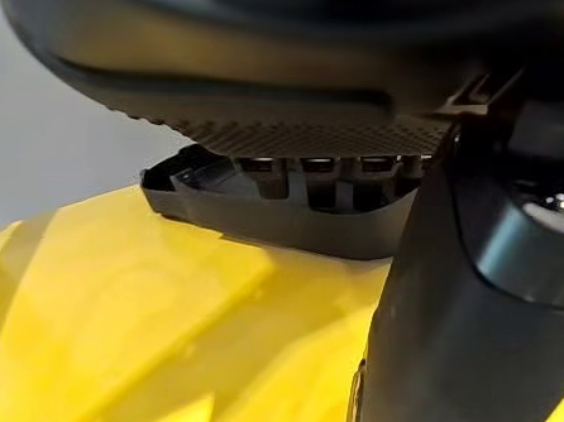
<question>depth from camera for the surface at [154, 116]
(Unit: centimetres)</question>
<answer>I'd say 7.2 cm.</answer>
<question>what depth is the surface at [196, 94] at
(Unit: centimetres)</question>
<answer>Close to 6.4 cm.</answer>
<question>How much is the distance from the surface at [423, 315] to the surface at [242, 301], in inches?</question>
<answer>Roughly 5.4 in.</answer>
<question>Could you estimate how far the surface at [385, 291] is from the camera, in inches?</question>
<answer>It's 2.7 in away.</answer>
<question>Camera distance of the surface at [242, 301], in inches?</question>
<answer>It's roughly 7.2 in from the lens.</answer>
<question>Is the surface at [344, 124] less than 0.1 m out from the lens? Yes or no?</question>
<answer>Yes</answer>
